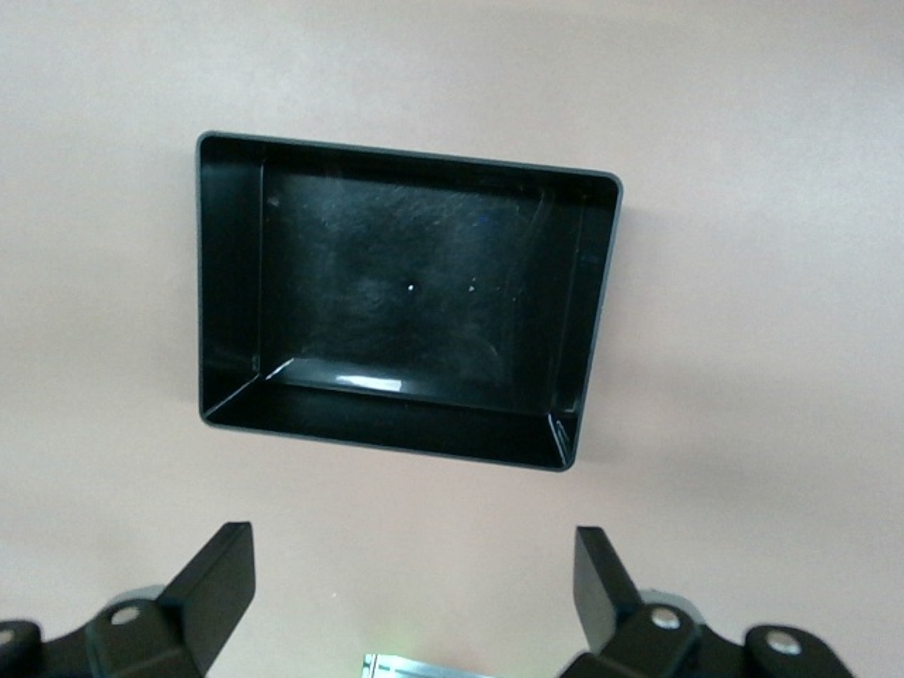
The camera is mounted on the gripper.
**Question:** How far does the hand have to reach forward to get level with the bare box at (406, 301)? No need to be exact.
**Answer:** 15 in

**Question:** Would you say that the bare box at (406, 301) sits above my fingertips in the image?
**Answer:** Yes

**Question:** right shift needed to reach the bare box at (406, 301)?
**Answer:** No

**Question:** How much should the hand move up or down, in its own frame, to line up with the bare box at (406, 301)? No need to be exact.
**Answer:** Up: 2 in

